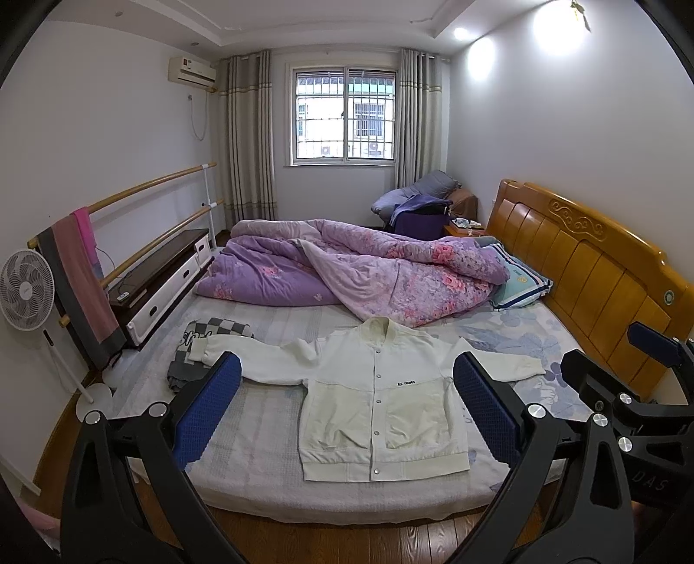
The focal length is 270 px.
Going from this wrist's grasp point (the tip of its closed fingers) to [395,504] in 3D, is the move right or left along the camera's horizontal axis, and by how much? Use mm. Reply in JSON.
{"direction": "right", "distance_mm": 111}

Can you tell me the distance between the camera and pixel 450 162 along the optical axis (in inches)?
119.52

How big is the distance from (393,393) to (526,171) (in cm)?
181.1

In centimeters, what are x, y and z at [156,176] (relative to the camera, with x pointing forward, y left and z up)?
(190.2, 185.1, 96.6)

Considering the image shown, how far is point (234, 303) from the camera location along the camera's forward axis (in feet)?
3.995

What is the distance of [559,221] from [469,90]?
2.032 meters

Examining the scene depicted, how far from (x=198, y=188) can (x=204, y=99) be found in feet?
4.007

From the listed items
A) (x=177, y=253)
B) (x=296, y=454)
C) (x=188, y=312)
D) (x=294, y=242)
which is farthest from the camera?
(x=177, y=253)

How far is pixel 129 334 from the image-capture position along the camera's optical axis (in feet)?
4.318

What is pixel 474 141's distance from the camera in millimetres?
2304

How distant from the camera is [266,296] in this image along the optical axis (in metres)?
1.214

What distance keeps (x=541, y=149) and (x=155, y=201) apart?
322.6cm

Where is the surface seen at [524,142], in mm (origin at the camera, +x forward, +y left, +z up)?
(1494, -1300, 1015)

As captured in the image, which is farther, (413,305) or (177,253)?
(177,253)

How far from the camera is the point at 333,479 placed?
53.9cm

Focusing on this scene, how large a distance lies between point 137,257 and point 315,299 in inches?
54.22

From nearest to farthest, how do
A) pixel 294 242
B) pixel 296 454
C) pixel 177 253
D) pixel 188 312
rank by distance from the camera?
pixel 296 454, pixel 188 312, pixel 294 242, pixel 177 253

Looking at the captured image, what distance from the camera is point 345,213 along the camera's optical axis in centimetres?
345.0

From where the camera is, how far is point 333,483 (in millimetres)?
531

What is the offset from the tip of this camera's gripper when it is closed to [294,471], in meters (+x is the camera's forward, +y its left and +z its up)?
(0.429, 0.150, -0.479)

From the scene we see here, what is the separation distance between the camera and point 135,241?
5.629 feet

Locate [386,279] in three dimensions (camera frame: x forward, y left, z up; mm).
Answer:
(1241, -167, -5)

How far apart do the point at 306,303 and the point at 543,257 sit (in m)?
1.352

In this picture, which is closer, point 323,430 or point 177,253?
point 323,430

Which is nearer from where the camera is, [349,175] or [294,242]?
[294,242]

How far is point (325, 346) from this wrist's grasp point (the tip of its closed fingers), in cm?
90.9

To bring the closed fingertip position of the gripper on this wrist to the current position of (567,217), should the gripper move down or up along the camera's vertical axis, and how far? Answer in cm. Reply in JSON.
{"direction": "up", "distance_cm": 36.6}
